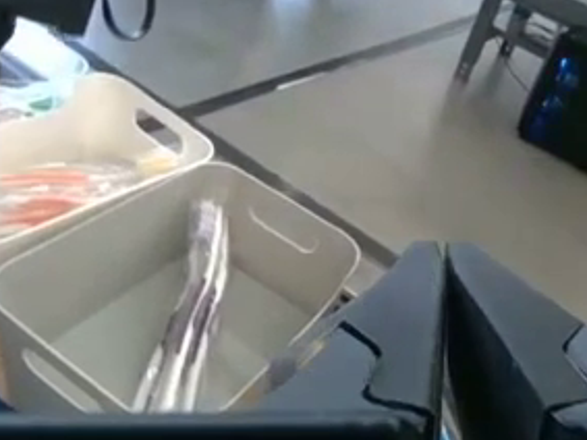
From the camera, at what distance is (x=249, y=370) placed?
0.466 meters

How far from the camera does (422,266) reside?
93 millimetres

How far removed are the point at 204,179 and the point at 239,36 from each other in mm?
2493

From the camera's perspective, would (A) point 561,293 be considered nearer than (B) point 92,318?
No

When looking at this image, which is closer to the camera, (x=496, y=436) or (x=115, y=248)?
(x=496, y=436)

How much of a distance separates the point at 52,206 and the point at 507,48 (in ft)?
10.364

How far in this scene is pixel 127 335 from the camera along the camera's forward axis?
467 mm

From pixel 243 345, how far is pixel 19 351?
0.149m

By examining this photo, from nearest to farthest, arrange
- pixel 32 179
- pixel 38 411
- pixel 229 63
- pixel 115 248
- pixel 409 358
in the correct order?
pixel 409 358, pixel 38 411, pixel 115 248, pixel 32 179, pixel 229 63

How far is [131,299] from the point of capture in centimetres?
49.0

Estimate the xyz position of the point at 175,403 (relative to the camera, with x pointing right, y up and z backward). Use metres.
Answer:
(-0.066, -0.105, -0.416)

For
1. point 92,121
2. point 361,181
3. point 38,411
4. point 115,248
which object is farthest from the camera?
point 361,181

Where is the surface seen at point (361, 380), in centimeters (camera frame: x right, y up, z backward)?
(0.7, -1.5, -6.5)

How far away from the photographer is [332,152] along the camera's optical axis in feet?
7.644

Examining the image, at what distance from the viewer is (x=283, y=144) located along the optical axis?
2.298 metres

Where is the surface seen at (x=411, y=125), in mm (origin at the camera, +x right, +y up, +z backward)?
(471, 374, -2627)

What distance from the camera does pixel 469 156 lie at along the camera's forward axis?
8.353 feet

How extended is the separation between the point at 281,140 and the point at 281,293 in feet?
5.990

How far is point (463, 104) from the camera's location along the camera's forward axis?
2872 millimetres

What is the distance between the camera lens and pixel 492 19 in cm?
288.5

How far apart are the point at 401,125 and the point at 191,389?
2286 millimetres

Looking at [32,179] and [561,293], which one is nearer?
[32,179]
